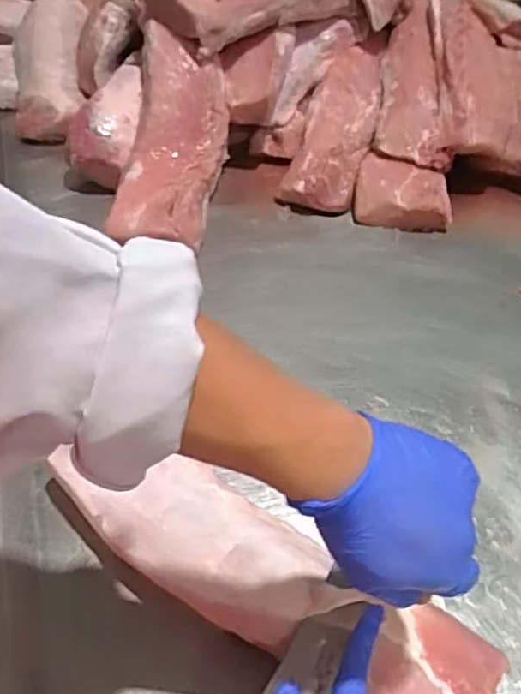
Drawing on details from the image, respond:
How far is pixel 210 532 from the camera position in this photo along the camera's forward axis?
515 mm

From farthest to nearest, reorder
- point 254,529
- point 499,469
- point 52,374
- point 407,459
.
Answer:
point 499,469 → point 254,529 → point 407,459 → point 52,374

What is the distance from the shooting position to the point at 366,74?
1.05 meters

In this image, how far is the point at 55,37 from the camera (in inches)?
41.44

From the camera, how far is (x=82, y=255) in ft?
0.89

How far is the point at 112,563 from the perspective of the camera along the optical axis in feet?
1.84

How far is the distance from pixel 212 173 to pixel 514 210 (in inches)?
19.03

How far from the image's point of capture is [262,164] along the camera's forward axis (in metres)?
1.04

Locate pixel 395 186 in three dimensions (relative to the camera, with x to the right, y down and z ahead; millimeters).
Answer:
(200, -238, 923)

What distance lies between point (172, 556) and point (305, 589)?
0.11m

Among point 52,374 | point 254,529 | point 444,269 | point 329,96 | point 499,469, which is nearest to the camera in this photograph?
point 52,374

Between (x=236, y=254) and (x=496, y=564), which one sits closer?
(x=496, y=564)

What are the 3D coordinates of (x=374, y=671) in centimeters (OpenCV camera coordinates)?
(8.2, 23.3, 44.9)

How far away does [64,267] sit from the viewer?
0.27m

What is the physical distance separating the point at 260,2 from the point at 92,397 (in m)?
0.82

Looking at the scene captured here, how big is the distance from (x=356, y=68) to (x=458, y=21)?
176mm

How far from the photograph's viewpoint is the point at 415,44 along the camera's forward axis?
3.408ft

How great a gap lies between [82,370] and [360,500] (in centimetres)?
15.5

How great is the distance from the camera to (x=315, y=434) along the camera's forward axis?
0.33m

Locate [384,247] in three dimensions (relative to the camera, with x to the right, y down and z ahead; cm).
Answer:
(18.1, -14.6, 91.1)

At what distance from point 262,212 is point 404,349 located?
0.33m

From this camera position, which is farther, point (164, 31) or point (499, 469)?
point (164, 31)
